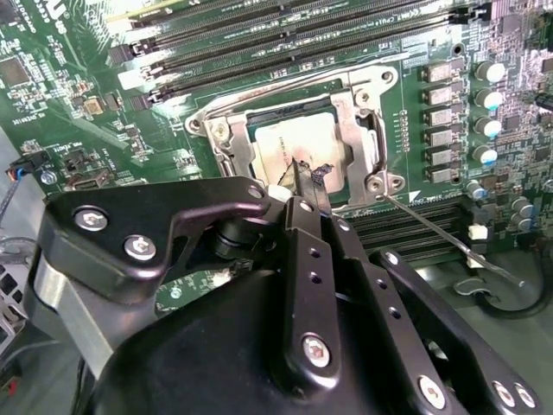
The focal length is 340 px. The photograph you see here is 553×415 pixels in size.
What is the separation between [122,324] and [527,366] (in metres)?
0.177

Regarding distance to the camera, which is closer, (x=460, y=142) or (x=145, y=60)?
(x=145, y=60)

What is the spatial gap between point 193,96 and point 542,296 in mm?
200

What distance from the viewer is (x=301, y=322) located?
68mm

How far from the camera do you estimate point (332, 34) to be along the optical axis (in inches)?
5.78

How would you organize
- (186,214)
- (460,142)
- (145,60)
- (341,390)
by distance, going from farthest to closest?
(460,142), (145,60), (186,214), (341,390)

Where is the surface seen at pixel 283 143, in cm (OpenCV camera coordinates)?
(0.4, -3.0, 16.6)

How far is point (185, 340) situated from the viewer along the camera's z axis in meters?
0.062

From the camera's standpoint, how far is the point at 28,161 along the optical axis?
0.167m

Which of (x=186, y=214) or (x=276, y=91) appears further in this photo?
(x=276, y=91)

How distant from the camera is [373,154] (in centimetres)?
16.3

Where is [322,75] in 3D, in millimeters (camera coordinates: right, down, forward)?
(22, -59, 156)

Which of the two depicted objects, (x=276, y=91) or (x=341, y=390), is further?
(x=276, y=91)

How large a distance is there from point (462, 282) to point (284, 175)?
12.3cm

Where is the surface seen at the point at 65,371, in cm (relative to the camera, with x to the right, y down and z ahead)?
(-13.3, 10.5, 21.5)

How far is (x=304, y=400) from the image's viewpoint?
2.38 inches

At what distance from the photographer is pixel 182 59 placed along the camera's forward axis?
0.151 m

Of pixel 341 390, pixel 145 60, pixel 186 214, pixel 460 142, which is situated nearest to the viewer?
pixel 341 390

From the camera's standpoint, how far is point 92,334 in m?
0.065

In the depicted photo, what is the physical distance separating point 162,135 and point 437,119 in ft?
0.439

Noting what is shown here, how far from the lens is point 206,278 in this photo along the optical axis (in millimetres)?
219

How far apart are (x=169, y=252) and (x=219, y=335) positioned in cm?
2.1

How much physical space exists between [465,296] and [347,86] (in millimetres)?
136
